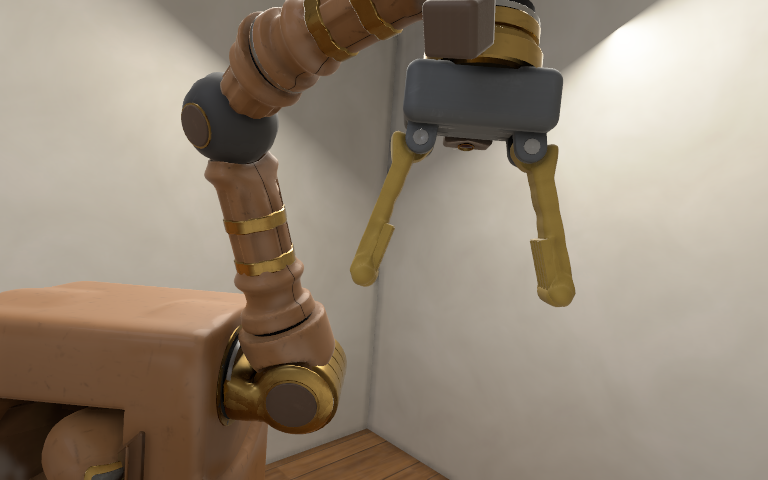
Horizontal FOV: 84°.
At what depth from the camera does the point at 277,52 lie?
346 millimetres

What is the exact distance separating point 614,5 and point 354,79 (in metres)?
1.14

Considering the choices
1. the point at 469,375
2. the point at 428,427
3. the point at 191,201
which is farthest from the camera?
the point at 428,427

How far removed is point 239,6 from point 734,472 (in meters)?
2.30

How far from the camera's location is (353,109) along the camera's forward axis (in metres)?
2.13

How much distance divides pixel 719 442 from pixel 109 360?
5.165 feet

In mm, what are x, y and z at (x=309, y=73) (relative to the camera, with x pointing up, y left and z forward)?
(140, 63, 360)

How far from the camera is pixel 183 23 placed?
61.71 inches

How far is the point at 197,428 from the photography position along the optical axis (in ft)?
1.49

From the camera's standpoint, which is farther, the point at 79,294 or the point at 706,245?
the point at 706,245

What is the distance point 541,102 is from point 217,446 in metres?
0.50

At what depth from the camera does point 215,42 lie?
1650mm

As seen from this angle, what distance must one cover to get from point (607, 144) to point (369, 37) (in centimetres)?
143.8

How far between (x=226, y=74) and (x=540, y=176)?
29.6 cm

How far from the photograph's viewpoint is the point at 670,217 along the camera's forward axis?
1.36 meters

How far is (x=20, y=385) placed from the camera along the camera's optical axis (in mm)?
456

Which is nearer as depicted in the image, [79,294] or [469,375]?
[79,294]

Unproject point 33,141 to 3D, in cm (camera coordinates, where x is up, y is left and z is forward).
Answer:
(30.2, 107.4, 130.9)

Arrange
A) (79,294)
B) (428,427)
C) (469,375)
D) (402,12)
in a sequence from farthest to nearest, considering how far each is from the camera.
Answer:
1. (428,427)
2. (469,375)
3. (79,294)
4. (402,12)

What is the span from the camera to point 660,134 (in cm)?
138.3

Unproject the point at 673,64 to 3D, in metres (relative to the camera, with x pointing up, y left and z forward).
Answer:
(0.560, -0.923, 1.362)

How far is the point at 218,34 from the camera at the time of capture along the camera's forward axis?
165.5cm
